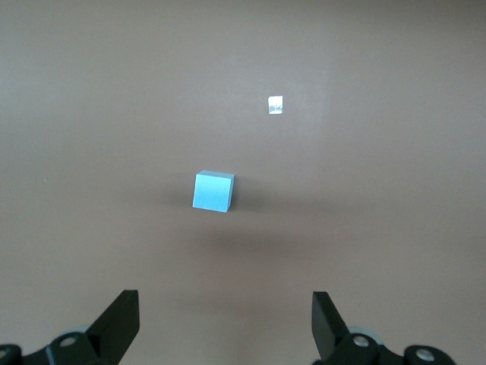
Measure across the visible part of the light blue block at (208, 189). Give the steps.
Physical size ≈ 6.3 cm
Opposite edges: (195, 188), (231, 193)
Size in the image = √((231 − 195)² + (193 − 188)²) = 36 px
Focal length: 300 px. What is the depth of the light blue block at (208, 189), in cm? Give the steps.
Distance = focal length × physical size / size in the image = 300 × 6.3 / 36 = 52.5 cm
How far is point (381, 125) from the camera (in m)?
0.528
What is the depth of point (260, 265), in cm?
58.8
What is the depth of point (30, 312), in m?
0.639
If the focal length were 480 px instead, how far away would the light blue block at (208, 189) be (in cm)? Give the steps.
Distance = focal length × physical size / size in the image = 480 × 6.3 / 36 = 84.0 cm
